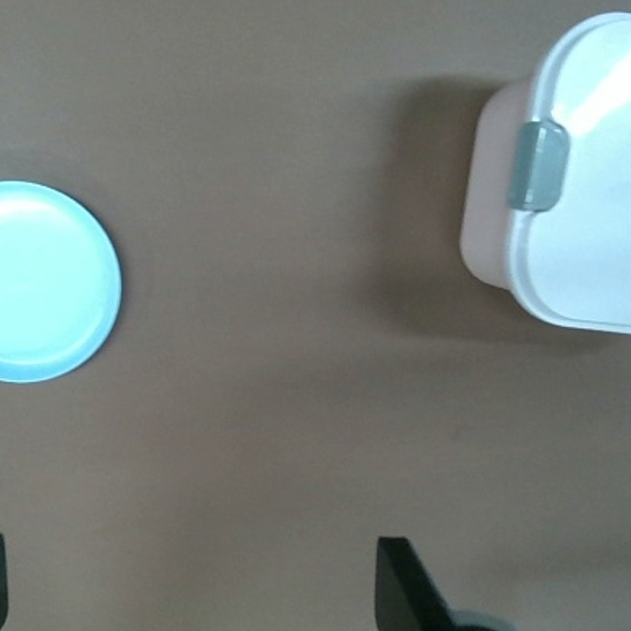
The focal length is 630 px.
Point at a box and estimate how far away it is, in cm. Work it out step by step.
Pixel: (630, 182)
Opposite edges: (601, 15), (601, 330)
Apparent size = 330 - 15 = 315 px
Physical size ≈ 23.8 cm
Depth = focal length * physical size / apparent size = 630 * 23.8 / 315 = 47.6 cm
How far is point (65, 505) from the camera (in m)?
0.637
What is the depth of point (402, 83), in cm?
59.8
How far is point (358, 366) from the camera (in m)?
0.646
